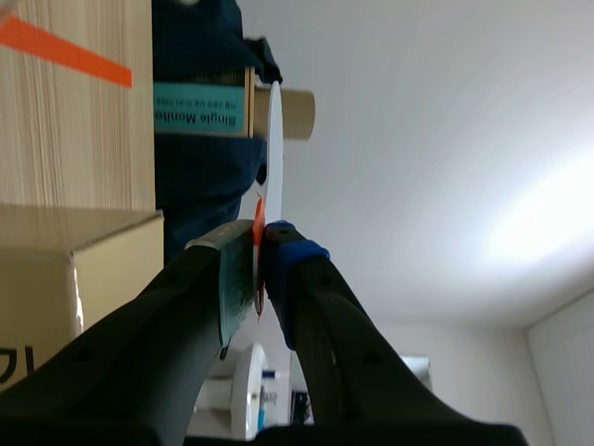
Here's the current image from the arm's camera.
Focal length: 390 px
Point (559, 318) and the plain cardboard box located at (63, 277): distance in m? A rough figure will do. Answer: 2.48 metres
Judging from the image, how far is point (17, 10) from point (202, 118) in m? A rough figure will do. Answer: 0.30 metres
Is it more than 0.1 metres from the camera to point (17, 10)? (Y/N) Answer: Y
What's the distance from my viewpoint to the plain cardboard box located at (63, 277) in m? A rough figure will do. Answer: 0.15 metres
